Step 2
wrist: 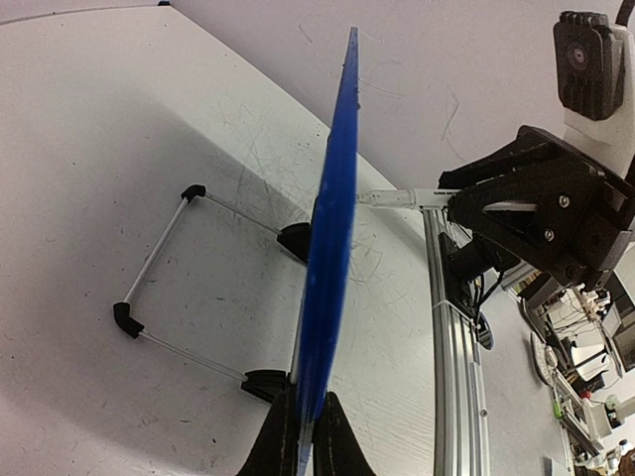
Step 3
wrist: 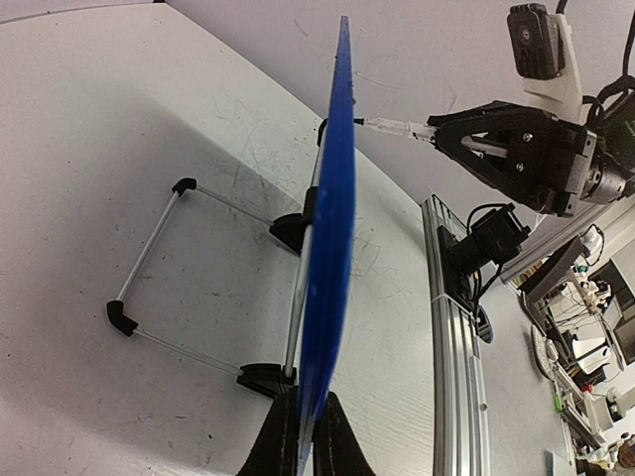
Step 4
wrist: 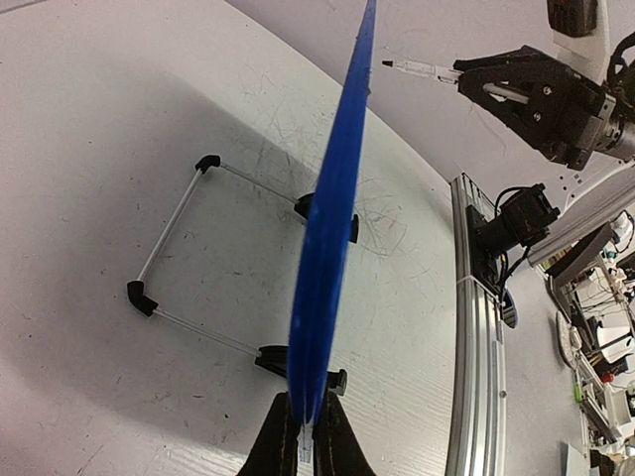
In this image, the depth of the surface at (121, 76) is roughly 0.297 m.
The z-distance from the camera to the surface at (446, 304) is 0.424 m.
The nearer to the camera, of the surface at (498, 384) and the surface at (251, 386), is the surface at (251, 386).
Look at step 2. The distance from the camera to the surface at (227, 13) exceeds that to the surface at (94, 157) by 0.334 m.
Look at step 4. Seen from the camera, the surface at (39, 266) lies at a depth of 0.171 m.
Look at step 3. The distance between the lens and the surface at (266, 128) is 0.480 m.
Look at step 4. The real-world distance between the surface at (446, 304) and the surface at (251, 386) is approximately 0.306 m.
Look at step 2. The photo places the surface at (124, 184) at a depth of 0.261 m.
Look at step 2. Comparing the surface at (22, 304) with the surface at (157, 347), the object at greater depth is the surface at (157, 347).
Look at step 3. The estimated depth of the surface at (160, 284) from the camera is 0.231 m.
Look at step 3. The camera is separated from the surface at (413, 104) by 0.603 m.
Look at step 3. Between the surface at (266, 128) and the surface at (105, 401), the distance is 0.415 m.
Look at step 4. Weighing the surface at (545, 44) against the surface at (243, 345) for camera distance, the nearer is the surface at (243, 345).
